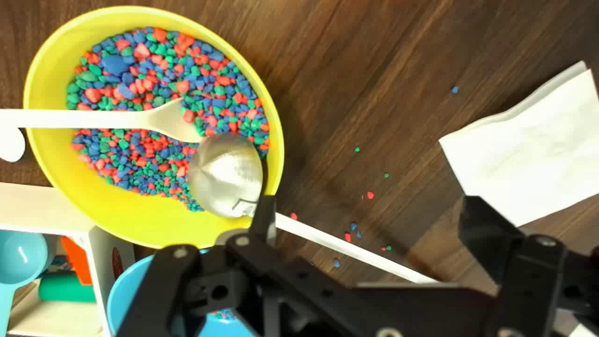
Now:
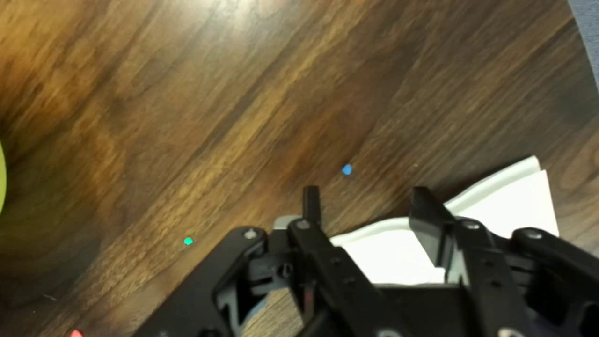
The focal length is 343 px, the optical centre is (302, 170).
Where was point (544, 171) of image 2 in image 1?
[589, 70]
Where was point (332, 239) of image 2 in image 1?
[447, 136]
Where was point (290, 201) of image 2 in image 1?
[418, 116]
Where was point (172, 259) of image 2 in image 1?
[347, 163]
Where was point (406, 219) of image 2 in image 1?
[497, 116]
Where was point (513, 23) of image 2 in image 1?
out of view
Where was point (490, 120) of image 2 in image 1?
[549, 41]
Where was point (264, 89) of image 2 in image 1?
[400, 48]
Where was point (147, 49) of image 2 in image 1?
[330, 37]
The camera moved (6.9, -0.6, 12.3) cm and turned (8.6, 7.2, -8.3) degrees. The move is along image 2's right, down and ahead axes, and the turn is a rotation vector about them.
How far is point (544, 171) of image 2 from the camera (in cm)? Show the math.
Same point in image 1: (589, 70)
Lens distortion: small
With the camera's turn undone = (589, 70) rotated by (-8.6, -7.2, 8.3) degrees = (524, 165)
Parallax in x = 524 − 544 = -20 px
Pixels from centre = 524 − 302 = 222 px
Depth = (focal length × move right − pixels from centre × move ahead) ÷ parallax = (343 × 6.9 − 222 × 12.3) ÷ (-20) = (2366.7 − 2730.6) ÷ (-20) = -363.9 ÷ (-20) = 18.2 cm
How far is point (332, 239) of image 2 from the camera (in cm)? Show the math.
Same point in image 1: (447, 136)
Lens distortion: small
With the camera's turn undone = (447, 136) rotated by (-8.6, -7.2, 8.3) degrees = (398, 205)
Parallax in x = 398 − 332 = 66 px
Pixels from centre = 398 − 302 = 96 px
Depth = (focal length × move right − pixels from centre × move ahead) ÷ parallax = (343 × 6.9 − 96 × 12.3) ÷ 66 = (2366.7 − 1180.8) ÷ 66 = 1185.9 ÷ 66 = 18.0 cm
